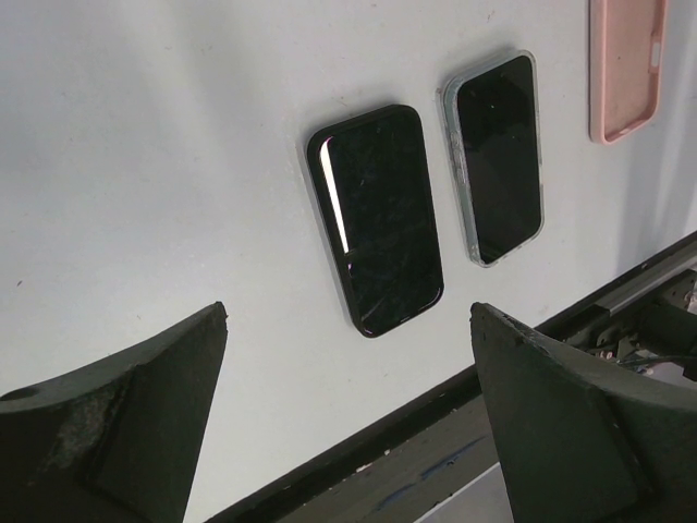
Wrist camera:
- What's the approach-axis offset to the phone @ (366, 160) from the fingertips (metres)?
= 0.130
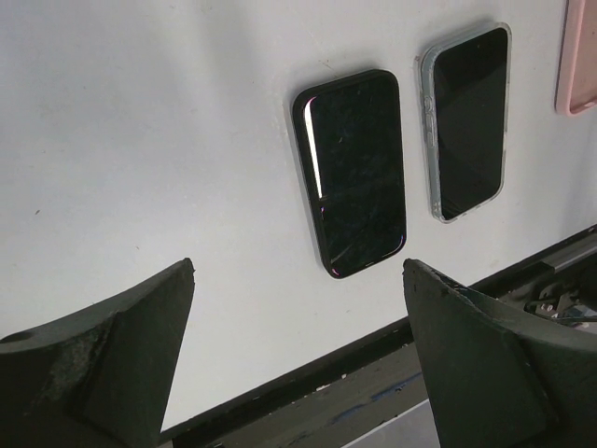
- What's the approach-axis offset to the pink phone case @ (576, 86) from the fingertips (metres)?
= 0.225
